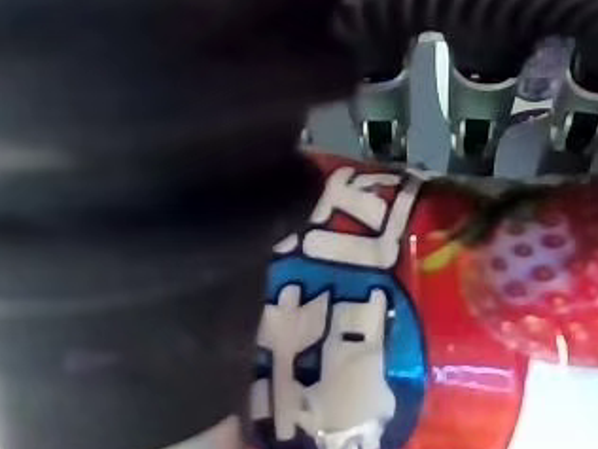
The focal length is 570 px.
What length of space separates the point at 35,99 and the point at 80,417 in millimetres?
32

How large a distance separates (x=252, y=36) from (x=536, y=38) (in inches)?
2.36

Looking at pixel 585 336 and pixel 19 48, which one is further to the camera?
pixel 585 336

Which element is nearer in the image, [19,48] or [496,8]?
[19,48]

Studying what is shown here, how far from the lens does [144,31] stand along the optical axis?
5.1 centimetres

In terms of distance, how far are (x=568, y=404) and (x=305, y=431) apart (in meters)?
0.041

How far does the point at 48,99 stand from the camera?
0.165 ft

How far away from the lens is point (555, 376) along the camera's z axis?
0.080 meters

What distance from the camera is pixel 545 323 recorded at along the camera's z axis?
0.081 meters

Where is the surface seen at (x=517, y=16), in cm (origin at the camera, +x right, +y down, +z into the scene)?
(3.3, -3.1, 8.9)

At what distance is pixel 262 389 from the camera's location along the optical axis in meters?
0.089

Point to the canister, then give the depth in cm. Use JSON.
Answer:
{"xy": [585, 345], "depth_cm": 7.9}

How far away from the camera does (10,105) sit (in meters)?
0.050

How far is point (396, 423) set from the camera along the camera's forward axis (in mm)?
85

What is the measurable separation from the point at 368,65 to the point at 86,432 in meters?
0.079

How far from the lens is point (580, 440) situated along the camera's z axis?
0.259 feet

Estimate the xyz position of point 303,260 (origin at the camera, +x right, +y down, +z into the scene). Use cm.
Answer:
(0.1, 0.6, 9.2)
